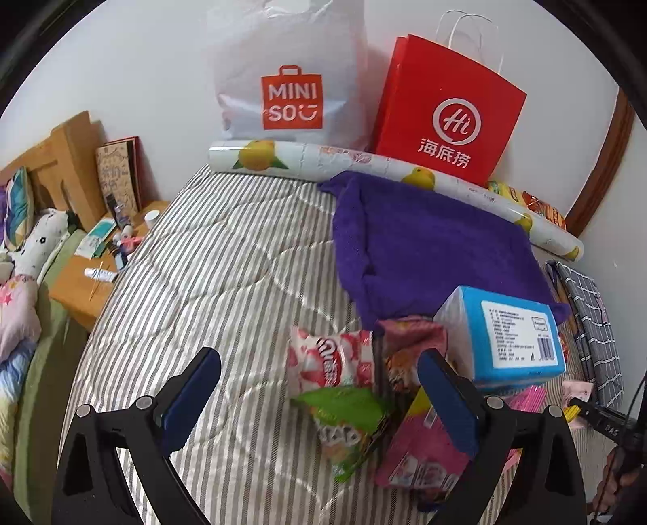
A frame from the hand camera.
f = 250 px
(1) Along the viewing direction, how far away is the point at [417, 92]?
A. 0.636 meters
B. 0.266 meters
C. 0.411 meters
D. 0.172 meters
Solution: B
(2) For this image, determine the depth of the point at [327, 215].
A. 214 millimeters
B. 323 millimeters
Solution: B
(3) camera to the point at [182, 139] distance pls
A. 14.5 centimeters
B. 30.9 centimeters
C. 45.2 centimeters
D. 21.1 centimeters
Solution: C
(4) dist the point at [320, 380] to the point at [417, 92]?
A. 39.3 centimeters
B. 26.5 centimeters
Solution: A
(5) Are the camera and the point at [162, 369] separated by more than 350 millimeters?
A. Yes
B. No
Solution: B
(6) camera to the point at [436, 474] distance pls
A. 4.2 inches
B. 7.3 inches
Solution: A
